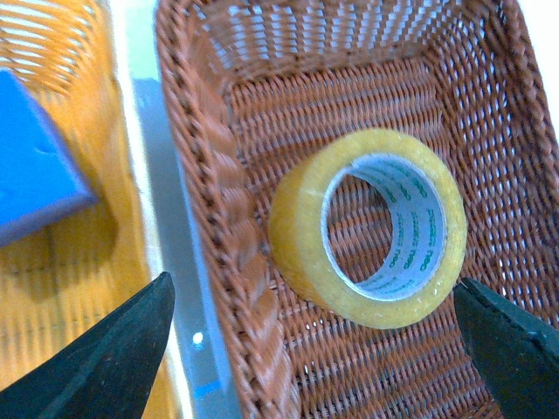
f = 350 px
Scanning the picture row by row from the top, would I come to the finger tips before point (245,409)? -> Yes.
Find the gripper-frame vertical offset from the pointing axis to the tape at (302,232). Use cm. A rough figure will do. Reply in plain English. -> The gripper's vertical error to the tape at (302,232), expressed in its own frame, is 3cm down.
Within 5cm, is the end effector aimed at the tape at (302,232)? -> Yes.
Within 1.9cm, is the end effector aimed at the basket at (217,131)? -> No.
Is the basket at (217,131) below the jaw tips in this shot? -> No.
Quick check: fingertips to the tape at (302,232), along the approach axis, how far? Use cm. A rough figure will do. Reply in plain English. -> The forward distance from the fingertips along the tool axis to the tape at (302,232) is 7cm.
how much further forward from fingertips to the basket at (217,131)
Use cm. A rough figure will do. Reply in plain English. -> Measured along the approach axis, the fingertips are short of the basket at (217,131) by 12cm.
